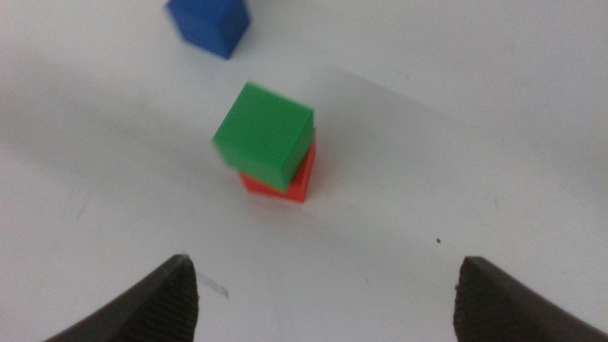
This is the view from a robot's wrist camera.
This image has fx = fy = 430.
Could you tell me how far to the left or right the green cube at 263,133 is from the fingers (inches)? Close to 1.4in to the left.
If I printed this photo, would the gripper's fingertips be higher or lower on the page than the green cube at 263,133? The gripper's fingertips are lower in the photo.
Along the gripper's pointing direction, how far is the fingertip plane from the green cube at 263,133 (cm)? Still 18.1cm.
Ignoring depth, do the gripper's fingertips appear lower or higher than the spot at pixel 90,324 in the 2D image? In the 2D image, the gripper's fingertips appear higher than the spot at pixel 90,324.
